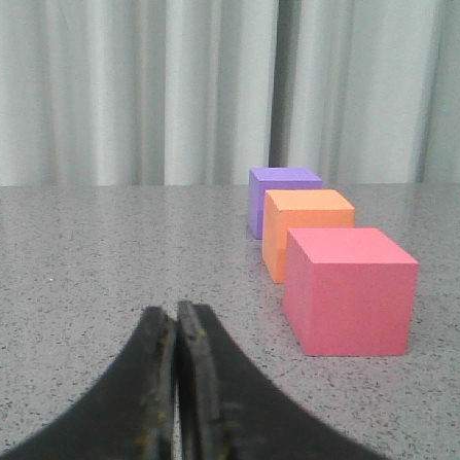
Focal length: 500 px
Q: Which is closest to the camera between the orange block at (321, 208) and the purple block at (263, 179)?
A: orange block
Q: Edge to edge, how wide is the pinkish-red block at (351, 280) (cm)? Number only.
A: 7.8
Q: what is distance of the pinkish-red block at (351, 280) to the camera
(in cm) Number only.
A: 28.5
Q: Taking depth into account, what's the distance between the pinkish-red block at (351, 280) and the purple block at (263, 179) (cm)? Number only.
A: 21.0
